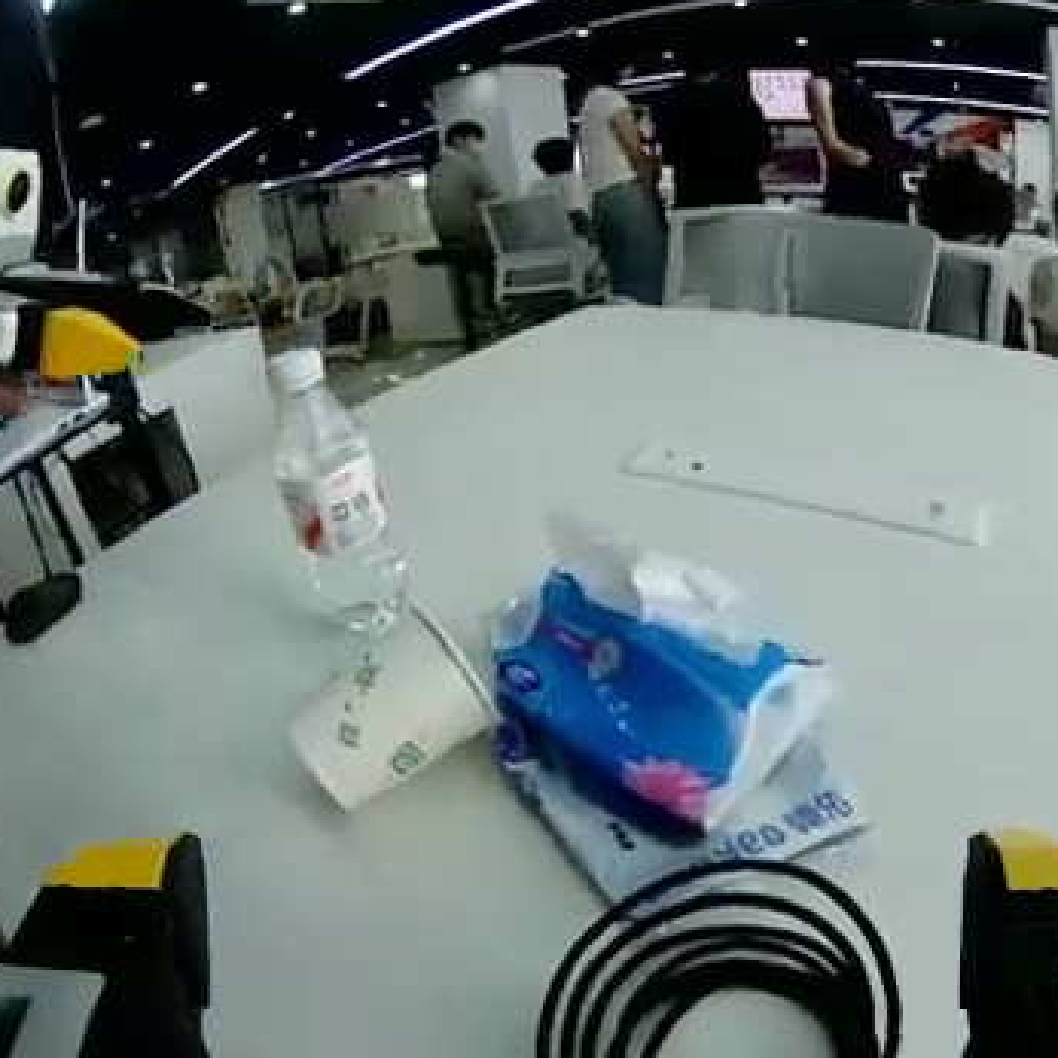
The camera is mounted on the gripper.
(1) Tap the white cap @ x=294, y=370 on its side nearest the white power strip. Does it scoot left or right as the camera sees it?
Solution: Left.
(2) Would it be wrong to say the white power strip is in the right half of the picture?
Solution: No.
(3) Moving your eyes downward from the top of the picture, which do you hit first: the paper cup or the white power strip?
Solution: The white power strip.
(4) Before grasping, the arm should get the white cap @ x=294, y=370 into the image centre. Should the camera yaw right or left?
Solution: Left.
